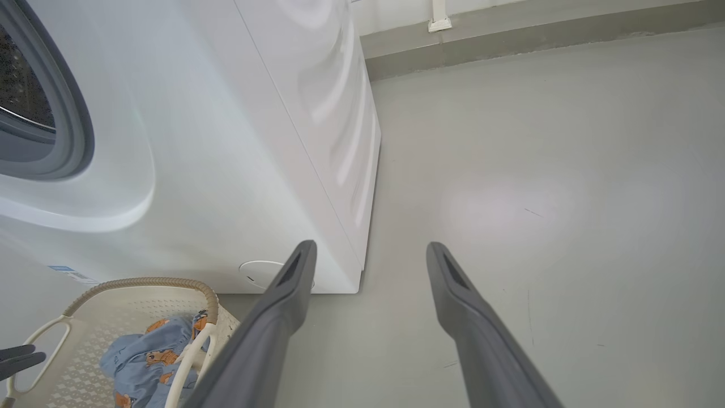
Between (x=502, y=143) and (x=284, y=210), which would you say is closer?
(x=284, y=210)

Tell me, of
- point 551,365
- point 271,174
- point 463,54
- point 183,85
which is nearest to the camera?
point 183,85

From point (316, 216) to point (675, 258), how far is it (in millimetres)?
465

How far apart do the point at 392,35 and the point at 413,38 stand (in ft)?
0.291

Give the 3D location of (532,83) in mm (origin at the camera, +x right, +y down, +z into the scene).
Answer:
(424, -299, 697)

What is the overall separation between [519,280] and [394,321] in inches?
7.17

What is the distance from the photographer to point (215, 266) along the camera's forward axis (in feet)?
1.315

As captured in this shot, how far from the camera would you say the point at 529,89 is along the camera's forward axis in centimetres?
68.3

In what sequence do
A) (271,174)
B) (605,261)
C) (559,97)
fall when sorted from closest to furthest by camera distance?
(271,174), (605,261), (559,97)

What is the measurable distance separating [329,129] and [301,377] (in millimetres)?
332

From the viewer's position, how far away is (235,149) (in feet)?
0.739

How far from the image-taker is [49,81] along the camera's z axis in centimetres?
21.1

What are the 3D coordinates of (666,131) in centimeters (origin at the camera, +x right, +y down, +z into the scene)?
(55.4, -13.1, 49.0)

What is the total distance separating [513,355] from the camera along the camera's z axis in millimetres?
63

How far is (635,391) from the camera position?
0.921ft

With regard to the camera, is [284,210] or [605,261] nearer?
[284,210]

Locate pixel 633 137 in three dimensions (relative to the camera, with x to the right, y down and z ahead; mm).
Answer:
(496, -119, 500)

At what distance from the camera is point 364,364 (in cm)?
37.2

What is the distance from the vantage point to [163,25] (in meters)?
0.158

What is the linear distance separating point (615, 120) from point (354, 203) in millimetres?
548

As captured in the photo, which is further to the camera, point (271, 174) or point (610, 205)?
point (610, 205)

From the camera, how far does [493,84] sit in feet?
2.429

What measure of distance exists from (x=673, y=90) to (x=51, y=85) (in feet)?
3.177
